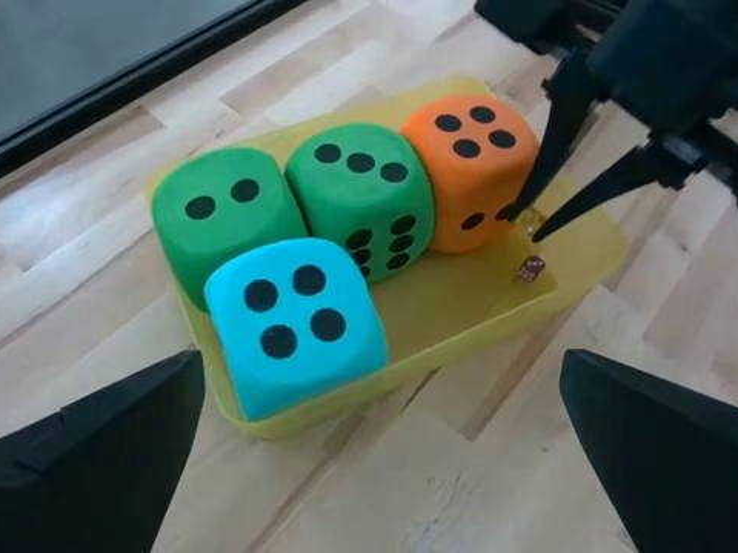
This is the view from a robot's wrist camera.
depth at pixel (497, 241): 0.377 m
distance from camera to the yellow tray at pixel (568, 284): 0.361 m
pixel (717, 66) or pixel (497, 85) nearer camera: Pixel (717, 66)
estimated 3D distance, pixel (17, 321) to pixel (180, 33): 0.312 m
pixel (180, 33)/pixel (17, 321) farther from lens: Pixel (180, 33)
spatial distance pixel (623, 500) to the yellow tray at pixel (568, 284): 0.288 m
